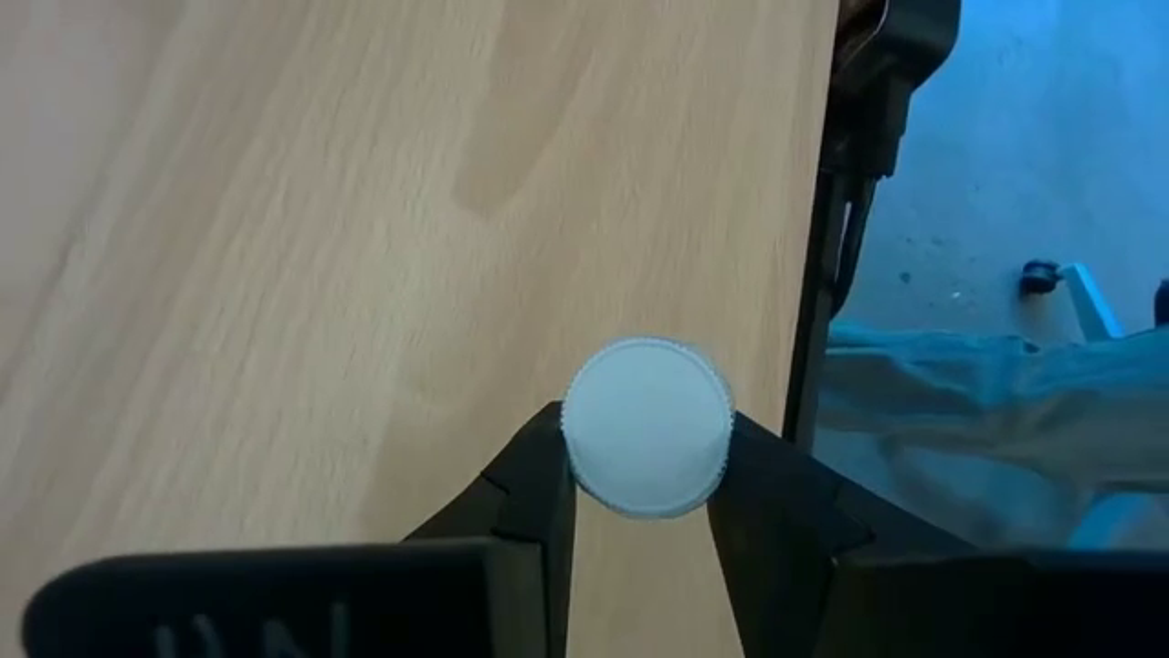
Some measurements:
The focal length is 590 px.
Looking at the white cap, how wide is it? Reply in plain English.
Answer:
The physical width of the white cap comes out to 26 mm.
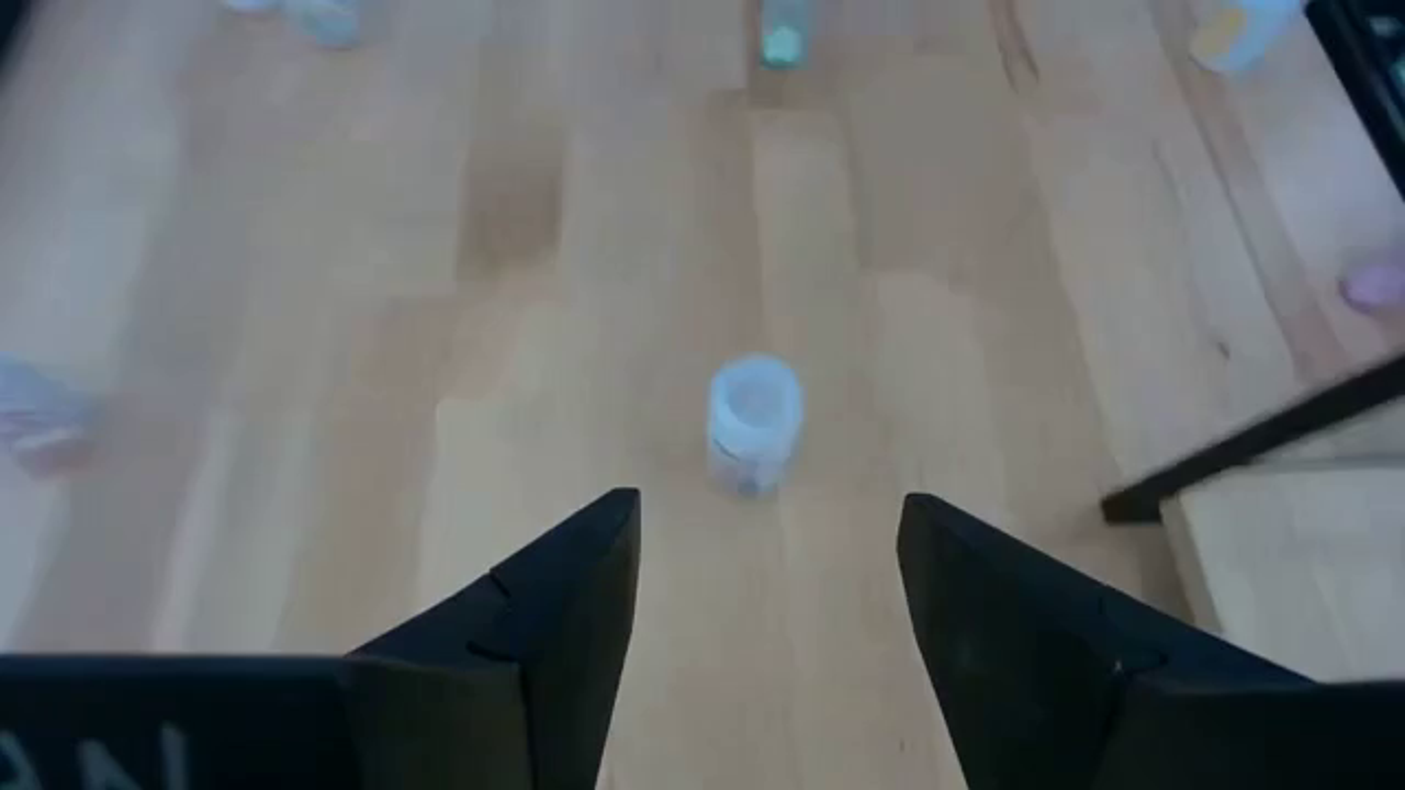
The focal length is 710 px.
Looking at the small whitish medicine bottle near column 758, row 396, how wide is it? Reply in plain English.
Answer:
The physical width of the small whitish medicine bottle near column 758, row 396 comes out to 30 mm.
